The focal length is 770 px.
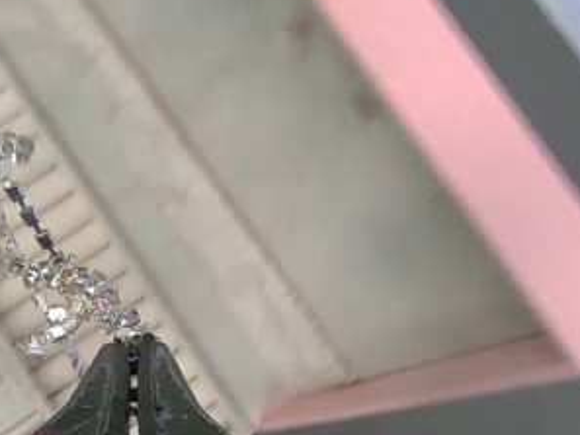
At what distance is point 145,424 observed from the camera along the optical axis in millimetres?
100

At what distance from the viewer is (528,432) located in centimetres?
43.2

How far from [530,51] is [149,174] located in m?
0.285

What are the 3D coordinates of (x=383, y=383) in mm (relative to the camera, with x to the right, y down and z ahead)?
(29, 53, 250)

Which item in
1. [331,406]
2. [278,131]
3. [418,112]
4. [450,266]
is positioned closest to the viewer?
[418,112]

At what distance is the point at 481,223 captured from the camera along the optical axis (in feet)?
0.562

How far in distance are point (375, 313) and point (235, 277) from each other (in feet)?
0.219

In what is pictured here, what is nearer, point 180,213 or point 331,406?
point 331,406

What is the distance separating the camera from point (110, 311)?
143mm

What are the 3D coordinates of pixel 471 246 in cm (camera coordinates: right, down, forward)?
(4.4, 0.7, 19.9)

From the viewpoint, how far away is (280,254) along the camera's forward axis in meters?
0.273

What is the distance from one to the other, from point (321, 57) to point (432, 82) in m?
0.041

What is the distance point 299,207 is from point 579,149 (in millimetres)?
287

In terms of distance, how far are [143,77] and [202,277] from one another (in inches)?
3.30

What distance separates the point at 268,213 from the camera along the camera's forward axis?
10.44 inches

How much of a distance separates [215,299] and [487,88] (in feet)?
0.536

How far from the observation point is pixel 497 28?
0.486 meters

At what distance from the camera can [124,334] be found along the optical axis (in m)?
0.143

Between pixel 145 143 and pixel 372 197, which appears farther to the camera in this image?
pixel 145 143

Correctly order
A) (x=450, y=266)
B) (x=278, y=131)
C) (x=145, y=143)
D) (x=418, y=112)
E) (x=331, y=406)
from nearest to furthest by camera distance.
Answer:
(x=418, y=112) < (x=450, y=266) < (x=278, y=131) < (x=331, y=406) < (x=145, y=143)

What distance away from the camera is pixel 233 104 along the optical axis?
0.248 meters

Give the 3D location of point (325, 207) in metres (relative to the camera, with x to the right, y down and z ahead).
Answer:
(0.010, -0.003, 0.240)
